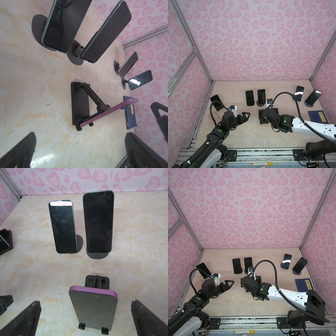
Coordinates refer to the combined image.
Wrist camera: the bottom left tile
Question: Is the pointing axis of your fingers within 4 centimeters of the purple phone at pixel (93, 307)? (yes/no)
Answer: No.

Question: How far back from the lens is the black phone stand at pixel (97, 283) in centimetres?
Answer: 24.1 centimeters.

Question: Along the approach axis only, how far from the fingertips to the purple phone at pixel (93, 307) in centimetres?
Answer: 3.8 centimeters.

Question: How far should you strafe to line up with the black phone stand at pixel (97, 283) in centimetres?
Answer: 3.3 centimeters to the right.

